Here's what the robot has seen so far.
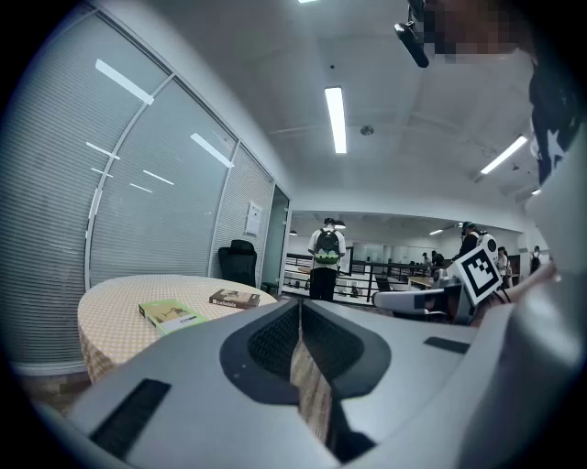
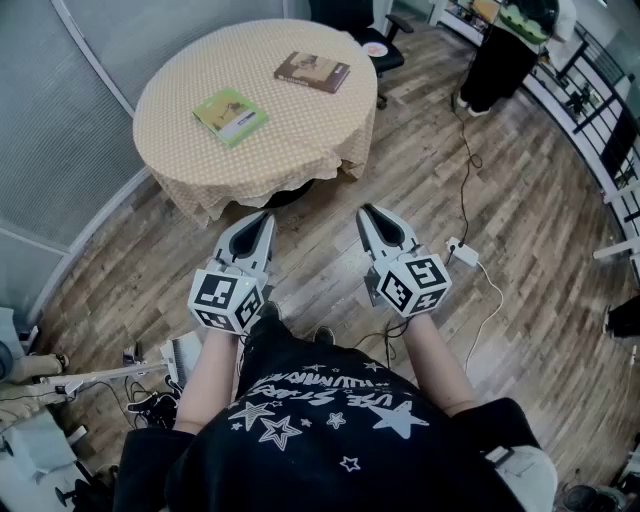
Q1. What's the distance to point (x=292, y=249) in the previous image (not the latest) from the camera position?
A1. approx. 4.41 metres

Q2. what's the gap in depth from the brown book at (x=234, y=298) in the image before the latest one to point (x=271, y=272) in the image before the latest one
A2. approx. 2.36 metres

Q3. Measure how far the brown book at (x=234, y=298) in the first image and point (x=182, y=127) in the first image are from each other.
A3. approx. 1.45 metres

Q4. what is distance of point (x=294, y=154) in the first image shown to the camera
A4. approx. 3.11 metres

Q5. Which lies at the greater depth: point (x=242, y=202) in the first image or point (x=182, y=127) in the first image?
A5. point (x=242, y=202) in the first image

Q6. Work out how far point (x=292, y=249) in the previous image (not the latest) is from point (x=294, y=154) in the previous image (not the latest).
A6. approx. 2.77 metres

